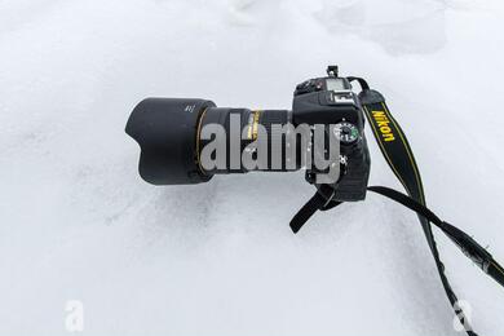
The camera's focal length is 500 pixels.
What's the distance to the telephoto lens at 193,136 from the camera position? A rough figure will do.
Roughly 60 centimeters from the viewpoint.
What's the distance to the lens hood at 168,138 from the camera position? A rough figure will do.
Roughly 59 centimeters from the viewpoint.
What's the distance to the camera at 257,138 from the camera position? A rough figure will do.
Roughly 62 centimeters from the viewpoint.
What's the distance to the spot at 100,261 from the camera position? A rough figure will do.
Roughly 59 centimeters from the viewpoint.
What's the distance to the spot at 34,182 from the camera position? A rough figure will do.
Roughly 65 centimeters from the viewpoint.
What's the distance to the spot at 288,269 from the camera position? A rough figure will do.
Roughly 59 centimeters from the viewpoint.
